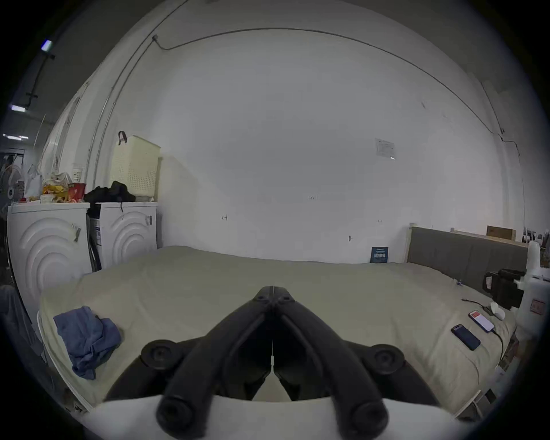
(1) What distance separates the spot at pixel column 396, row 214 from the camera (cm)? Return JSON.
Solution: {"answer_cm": 113.8}
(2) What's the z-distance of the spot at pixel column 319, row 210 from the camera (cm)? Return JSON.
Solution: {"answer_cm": 116.7}
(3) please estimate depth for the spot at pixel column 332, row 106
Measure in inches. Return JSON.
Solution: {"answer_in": 43.6}
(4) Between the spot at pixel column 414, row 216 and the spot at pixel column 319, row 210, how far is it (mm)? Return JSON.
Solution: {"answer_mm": 941}
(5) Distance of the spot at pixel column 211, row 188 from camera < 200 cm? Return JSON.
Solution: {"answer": true}
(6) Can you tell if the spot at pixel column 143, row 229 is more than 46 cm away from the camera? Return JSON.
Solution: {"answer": true}
